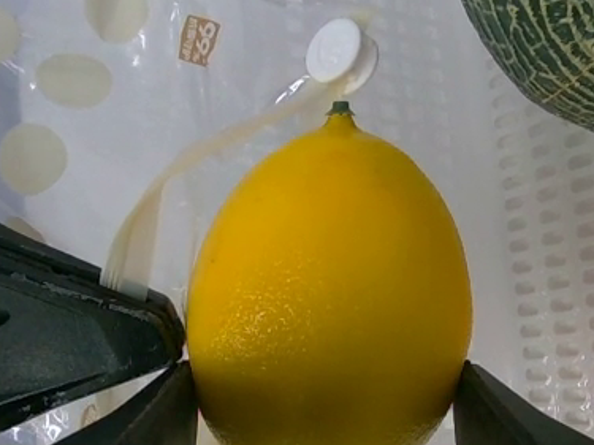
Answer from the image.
Looking at the perforated basket and the lemon, the camera sits closer to the lemon.
For the lemon, the width is 64 mm.
